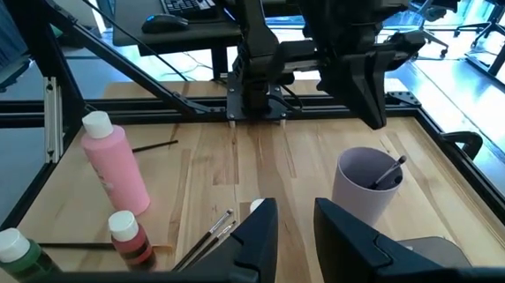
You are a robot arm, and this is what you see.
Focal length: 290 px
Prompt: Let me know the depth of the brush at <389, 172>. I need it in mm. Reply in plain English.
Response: I'd estimate 341 mm.

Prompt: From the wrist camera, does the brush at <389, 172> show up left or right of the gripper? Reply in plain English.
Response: Easy: right.

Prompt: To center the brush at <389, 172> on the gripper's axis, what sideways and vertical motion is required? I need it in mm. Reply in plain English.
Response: Go 129 mm to the right and 80 mm down.

